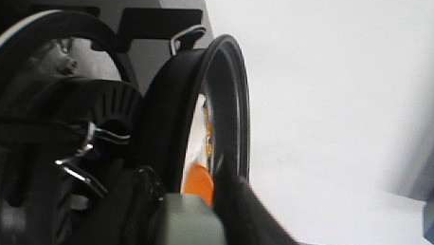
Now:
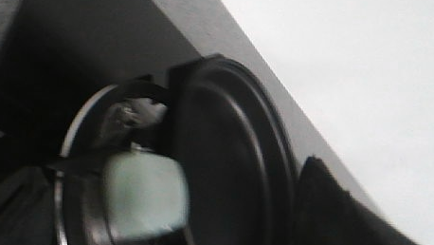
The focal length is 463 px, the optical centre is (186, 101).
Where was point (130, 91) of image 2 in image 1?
[72, 26]
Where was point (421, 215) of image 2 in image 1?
[292, 207]
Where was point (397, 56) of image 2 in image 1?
[344, 61]
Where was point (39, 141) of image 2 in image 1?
out of view
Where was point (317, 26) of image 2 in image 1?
[281, 5]
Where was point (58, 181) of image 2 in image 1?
out of view
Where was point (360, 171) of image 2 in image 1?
[256, 157]
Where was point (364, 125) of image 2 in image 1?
[280, 117]
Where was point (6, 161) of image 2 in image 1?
out of view
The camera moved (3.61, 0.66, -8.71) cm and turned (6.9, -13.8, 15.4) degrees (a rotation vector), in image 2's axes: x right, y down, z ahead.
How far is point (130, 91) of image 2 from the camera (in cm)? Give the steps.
Same point in image 1: (72, 26)
Lens distortion: small
Corrected for the turn = (72, 26) rotated by (-6.9, 13.8, -15.4) degrees = (177, 100)
Shift in x = 177 - 130 = 47 px
Pixels from centre = 177 - 186 = -9 px
Depth = (focal length * move right - pixels from centre * move ahead) / shift = (463 * 3.61 - (-9) * (-8.71)) / 47 = (1671.43 - 78.39) / 47 = 1593.04 / 47 = 33.9 cm
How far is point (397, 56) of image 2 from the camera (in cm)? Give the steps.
Same point in image 1: (344, 61)
Lens distortion: small
Corrected for the turn = (344, 61) rotated by (-6.9, 13.8, -15.4) degrees = (468, 54)
Shift in x = 468 - 397 = 71 px
Pixels from centre = 468 - 186 = 282 px
Depth = (focal length * move right - pixels from centre * move ahead) / shift = (463 * 3.61 - 282 * (-8.71)) / 71 = (1671.43 - (-2456.22)) / 71 = 4127.65 / 71 = 58.1 cm
